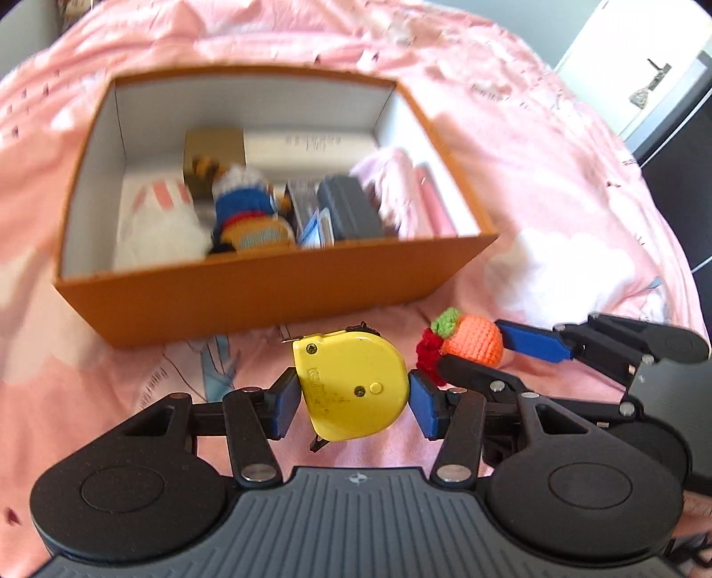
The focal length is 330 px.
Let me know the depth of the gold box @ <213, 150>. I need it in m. Estimated at 0.265 metres.
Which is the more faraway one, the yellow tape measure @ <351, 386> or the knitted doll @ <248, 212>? the knitted doll
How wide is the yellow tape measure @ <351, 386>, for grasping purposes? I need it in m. Just about 0.044 metres.
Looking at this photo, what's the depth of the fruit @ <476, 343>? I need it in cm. Roughly 18.6 centimetres.
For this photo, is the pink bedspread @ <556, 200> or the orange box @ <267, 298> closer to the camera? Pretty sure it's the orange box.
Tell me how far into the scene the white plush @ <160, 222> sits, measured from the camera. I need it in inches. Approximately 7.7 inches.
